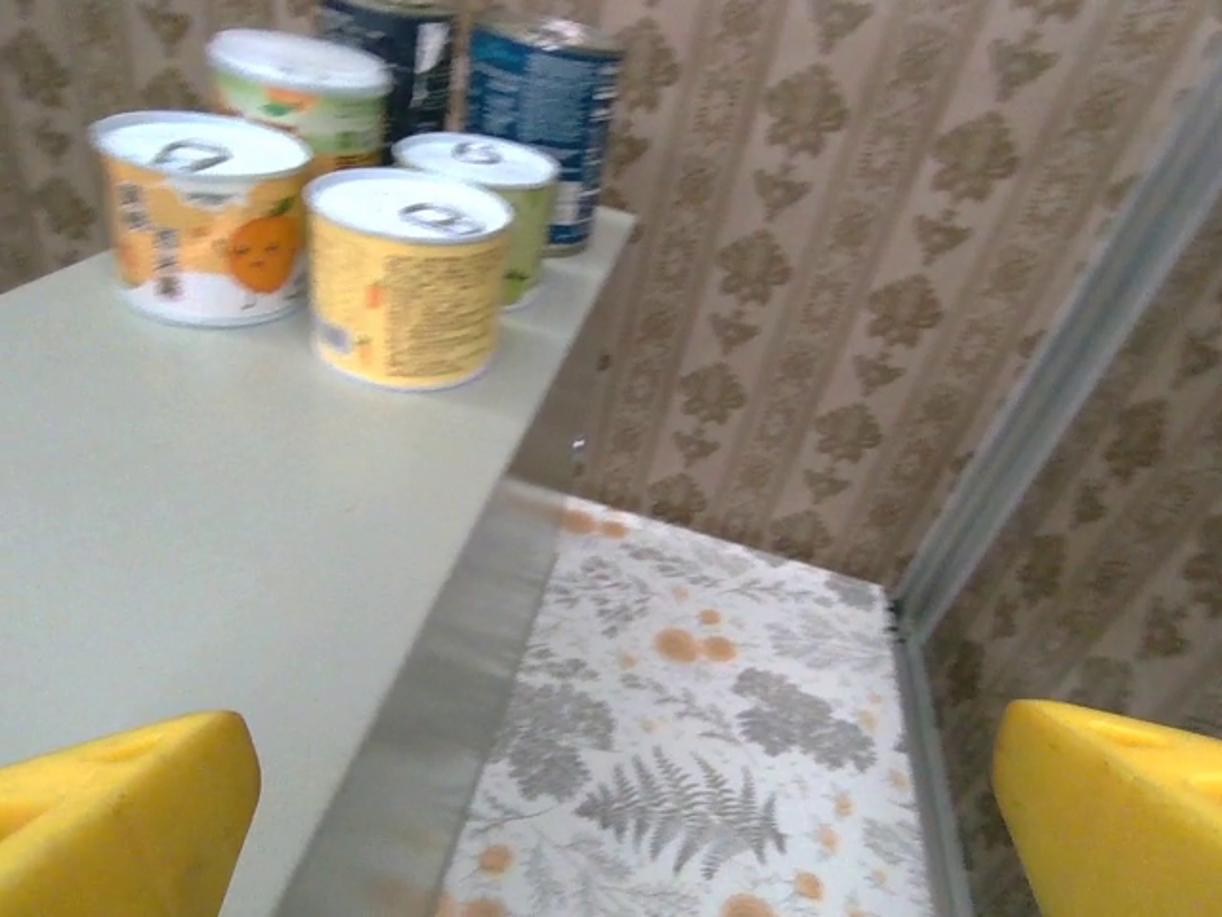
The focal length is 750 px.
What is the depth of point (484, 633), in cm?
33.1
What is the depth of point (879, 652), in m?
0.733
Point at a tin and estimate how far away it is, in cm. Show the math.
Pixel: (409, 247)
Endpoints: (312, 278), (501, 278)
Size in pixels = 501 - 312 = 189 px
Real size ≈ 7.0 cm
Distance from the camera = focal length × real size / size in pixels = 750 × 7.0 / 189 = 27.8 cm
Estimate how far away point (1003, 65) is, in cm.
56.2
